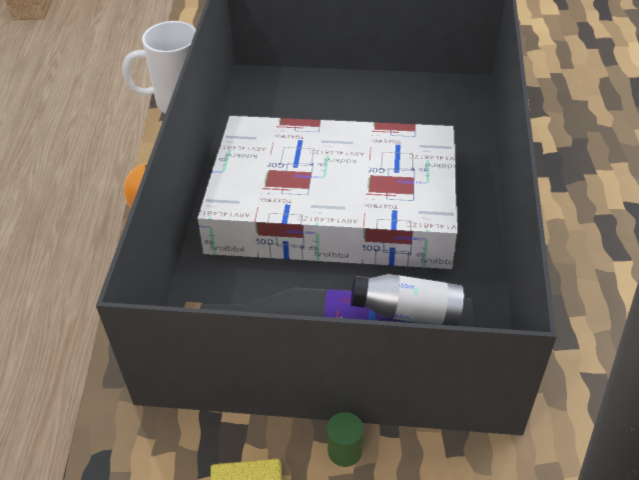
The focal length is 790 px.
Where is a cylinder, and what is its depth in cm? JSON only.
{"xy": [344, 439], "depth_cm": 74.5}
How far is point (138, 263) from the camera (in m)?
0.80
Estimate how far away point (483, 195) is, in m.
1.02
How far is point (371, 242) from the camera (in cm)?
90.2
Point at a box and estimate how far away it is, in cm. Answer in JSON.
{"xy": [332, 192], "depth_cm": 93.2}
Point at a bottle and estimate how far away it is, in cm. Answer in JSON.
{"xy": [409, 299], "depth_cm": 75.5}
